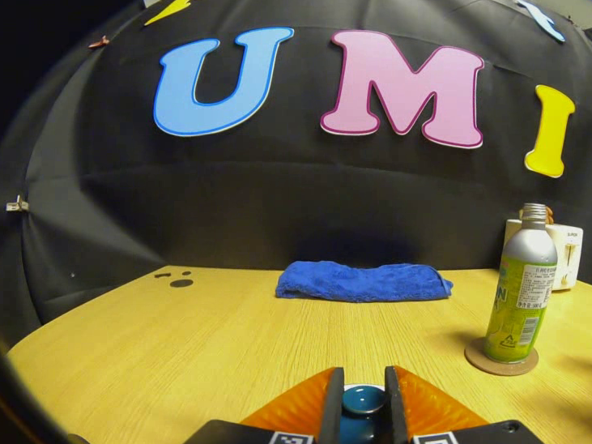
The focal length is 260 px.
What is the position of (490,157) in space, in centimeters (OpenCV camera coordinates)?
(46.5, -20.5, 50.8)

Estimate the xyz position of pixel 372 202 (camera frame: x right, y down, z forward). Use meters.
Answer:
(0.173, -0.053, 0.582)

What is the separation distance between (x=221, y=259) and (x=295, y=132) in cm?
40.3

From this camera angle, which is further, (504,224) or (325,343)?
(504,224)

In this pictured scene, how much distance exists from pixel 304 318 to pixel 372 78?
592 mm

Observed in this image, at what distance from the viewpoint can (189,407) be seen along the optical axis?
0.552ft

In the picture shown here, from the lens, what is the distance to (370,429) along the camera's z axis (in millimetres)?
84

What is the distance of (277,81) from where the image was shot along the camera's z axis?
54.5cm

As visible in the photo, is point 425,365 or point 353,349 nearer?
point 425,365

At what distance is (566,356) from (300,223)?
595 mm

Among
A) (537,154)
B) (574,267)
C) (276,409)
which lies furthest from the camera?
(537,154)

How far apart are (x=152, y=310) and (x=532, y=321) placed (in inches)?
22.25

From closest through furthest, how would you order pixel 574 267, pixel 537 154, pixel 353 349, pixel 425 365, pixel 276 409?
pixel 276 409, pixel 425 365, pixel 353 349, pixel 574 267, pixel 537 154

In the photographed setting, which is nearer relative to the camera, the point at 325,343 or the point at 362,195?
the point at 325,343

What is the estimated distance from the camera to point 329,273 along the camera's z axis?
0.557 metres

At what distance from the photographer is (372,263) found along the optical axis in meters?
0.619

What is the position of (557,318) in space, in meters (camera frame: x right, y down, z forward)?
(0.429, 0.179, 0.243)

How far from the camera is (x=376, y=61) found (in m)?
0.505

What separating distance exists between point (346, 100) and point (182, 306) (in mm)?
583

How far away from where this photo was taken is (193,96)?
21.89 inches

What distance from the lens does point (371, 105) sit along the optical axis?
53.2cm

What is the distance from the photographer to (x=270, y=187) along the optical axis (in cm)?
60.8

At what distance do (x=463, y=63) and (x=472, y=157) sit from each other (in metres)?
0.314
